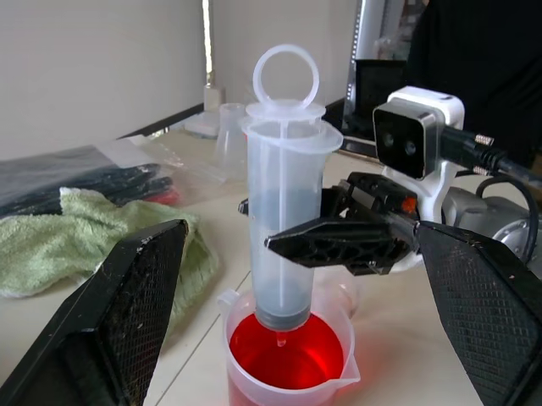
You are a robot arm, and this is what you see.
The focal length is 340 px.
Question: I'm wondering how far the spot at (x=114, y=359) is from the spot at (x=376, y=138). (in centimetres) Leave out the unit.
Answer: 19.5

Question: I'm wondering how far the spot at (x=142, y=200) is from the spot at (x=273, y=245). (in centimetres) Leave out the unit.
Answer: 37.6

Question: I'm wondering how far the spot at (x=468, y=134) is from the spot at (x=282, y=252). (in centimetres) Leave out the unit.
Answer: 11.4

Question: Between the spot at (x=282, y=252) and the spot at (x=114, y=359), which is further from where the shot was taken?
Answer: spot at (x=282, y=252)

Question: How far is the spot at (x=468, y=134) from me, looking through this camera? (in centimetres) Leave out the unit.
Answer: 17.0

